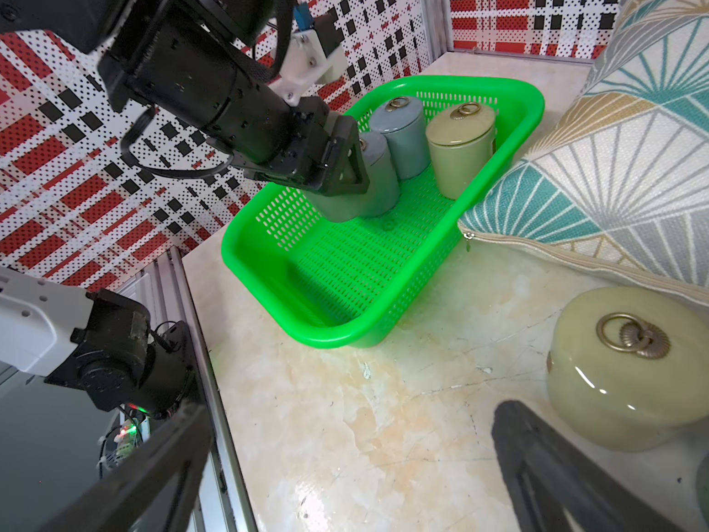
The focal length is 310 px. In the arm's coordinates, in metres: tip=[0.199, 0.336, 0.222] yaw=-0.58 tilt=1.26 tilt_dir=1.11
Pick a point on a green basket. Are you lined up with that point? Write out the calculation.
Green basket: pixel (357, 277)
Where the gripper would land if lowered vertically: (441, 517)
Error right in the picture ≈ -0.058 m
Error up in the picture ≈ 0.230 m
Picture right, in the arm's axes = (cos(yaw), sin(yaw)) = (cos(-0.58), sin(-0.58)) = (0.836, -0.548)
Picture up, in the arm's axes = (-sin(yaw), cos(yaw)) = (0.548, 0.836)
Move = error right * picture right + error up * picture up = -0.058 * (0.836, -0.548) + 0.230 * (0.548, 0.836) = (0.078, 0.224) m
Target = tip + move = (0.199, 0.336) + (0.078, 0.224) = (0.277, 0.560) m
Distance to move = sqrt(0.078^2 + 0.224^2) = 0.237 m
Lined up (within 0.02 m)? 0.237 >= 0.02, so no
